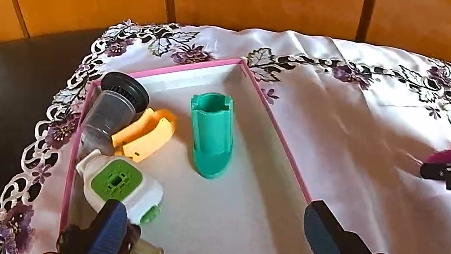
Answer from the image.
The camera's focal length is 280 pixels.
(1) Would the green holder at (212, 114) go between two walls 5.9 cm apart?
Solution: yes
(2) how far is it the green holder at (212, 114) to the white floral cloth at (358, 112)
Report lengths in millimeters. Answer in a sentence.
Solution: The estimated distance from the white floral cloth at (358, 112) to the green holder at (212, 114) is 199 mm.
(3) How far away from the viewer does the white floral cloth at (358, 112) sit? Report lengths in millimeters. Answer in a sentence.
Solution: From the lens, the white floral cloth at (358, 112) is about 311 mm away.
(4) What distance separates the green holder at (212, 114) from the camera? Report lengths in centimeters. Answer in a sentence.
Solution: The camera sees the green holder at (212, 114) at a depth of 22.4 cm.
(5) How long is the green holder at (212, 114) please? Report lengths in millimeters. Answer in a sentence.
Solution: In real life, the green holder at (212, 114) is about 74 mm long.
